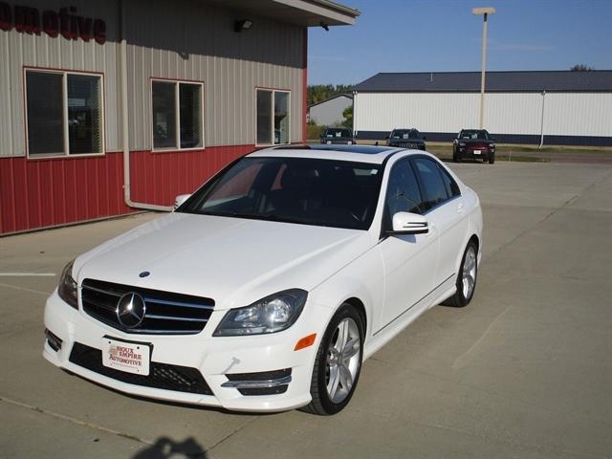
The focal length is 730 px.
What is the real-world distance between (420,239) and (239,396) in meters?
2.26

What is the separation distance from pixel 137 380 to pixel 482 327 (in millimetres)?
3516

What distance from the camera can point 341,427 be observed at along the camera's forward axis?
4.28m

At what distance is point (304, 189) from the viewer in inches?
222

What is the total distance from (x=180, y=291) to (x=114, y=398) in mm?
1057

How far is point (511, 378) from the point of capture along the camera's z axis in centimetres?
520

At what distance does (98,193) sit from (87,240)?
6.09 ft

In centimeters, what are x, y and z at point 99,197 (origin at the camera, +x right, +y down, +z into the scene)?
(-338, -53, 1191)

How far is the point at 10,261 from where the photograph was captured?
8.70 metres

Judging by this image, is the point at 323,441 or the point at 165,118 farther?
the point at 165,118

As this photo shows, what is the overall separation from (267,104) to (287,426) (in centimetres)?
1300

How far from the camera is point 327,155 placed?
5.94m

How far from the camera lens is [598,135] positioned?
5366cm

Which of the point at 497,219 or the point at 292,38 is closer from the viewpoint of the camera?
the point at 497,219

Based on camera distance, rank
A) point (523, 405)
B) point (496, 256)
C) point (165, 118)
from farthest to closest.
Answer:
point (165, 118), point (496, 256), point (523, 405)

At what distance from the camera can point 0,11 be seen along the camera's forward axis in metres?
9.83

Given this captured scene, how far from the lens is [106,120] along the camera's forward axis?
39.2 ft

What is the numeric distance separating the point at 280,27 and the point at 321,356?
13.5m

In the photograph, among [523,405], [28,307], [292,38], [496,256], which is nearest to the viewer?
[523,405]

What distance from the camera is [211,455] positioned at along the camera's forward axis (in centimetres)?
389

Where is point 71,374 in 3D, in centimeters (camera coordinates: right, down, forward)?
(-149, 92, 461)

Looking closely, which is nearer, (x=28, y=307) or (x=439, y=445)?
(x=439, y=445)

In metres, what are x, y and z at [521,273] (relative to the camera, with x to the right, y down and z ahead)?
(2.64, 0.55, 8.90)
